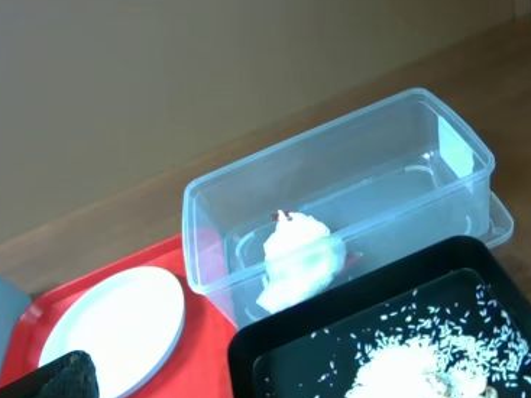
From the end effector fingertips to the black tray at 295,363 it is 38.5 centimetres.
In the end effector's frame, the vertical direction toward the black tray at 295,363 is down.
